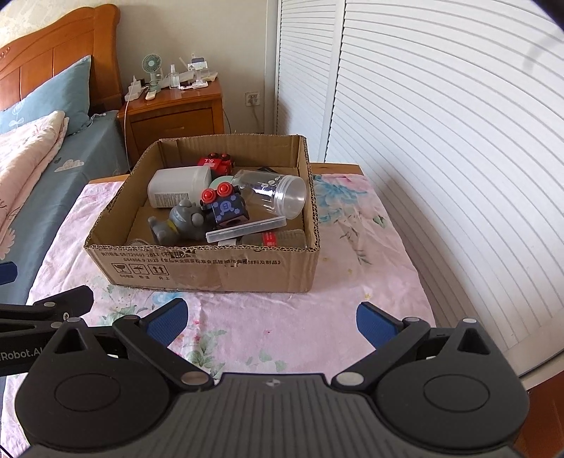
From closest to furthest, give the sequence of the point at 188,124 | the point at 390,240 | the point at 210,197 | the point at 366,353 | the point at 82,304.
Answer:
1. the point at 82,304
2. the point at 366,353
3. the point at 210,197
4. the point at 390,240
5. the point at 188,124

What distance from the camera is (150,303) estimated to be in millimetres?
278

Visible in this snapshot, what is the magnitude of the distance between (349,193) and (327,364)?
271 millimetres

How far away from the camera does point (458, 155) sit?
0.322 m

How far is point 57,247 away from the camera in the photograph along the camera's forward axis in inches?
12.93

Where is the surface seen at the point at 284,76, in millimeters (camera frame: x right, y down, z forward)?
(65, -841, 1141)

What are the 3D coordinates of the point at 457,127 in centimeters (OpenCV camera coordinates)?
(29.0, -17.9, 30.5)

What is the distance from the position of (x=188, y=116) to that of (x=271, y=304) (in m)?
1.016

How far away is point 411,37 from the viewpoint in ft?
1.032

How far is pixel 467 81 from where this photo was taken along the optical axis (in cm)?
25.1

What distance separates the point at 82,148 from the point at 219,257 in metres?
0.902

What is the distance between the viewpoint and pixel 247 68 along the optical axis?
123.4 centimetres

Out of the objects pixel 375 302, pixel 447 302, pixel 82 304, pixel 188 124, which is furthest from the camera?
pixel 188 124

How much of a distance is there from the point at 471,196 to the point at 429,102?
176 millimetres

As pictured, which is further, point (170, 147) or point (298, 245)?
point (170, 147)

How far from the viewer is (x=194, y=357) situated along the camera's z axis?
0.238 m

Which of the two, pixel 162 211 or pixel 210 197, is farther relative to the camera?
pixel 162 211

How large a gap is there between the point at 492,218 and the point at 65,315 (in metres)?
0.473

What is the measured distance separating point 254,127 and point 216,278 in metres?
1.470

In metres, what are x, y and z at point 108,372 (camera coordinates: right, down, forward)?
(-0.042, 0.033, 0.052)

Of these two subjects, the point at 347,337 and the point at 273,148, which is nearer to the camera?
the point at 347,337

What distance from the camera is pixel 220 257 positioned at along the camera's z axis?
239mm

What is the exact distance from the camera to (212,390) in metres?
0.052
